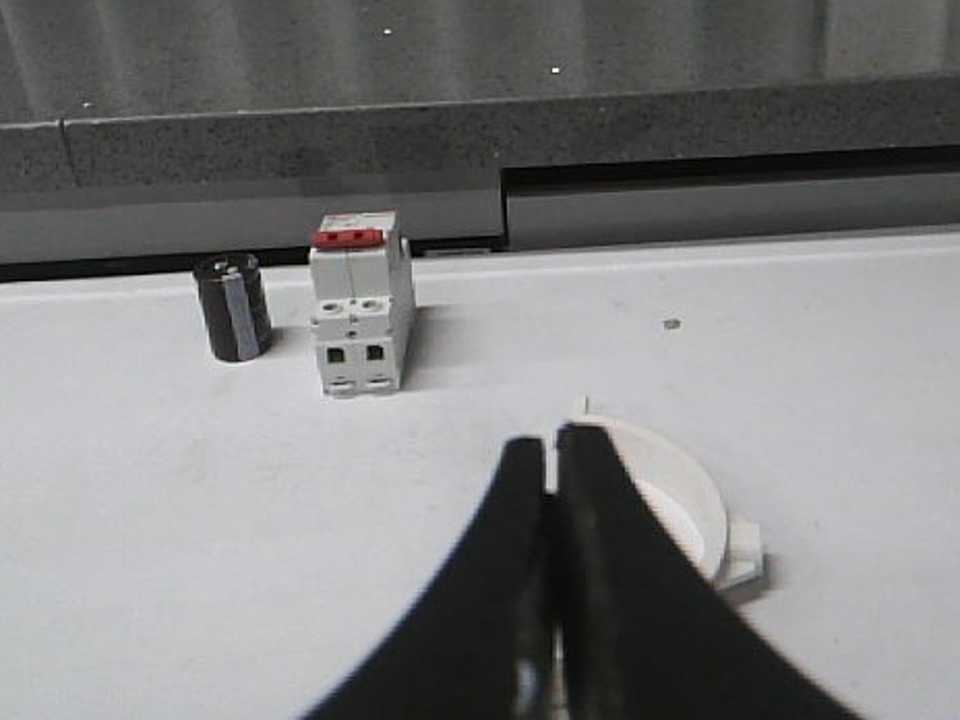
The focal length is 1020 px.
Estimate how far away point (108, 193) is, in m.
0.566
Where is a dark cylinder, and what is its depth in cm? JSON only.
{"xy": [230, 309], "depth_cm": 47.8}
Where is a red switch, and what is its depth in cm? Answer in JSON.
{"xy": [361, 301], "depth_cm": 45.5}
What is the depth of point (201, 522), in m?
0.392
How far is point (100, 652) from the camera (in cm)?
33.7
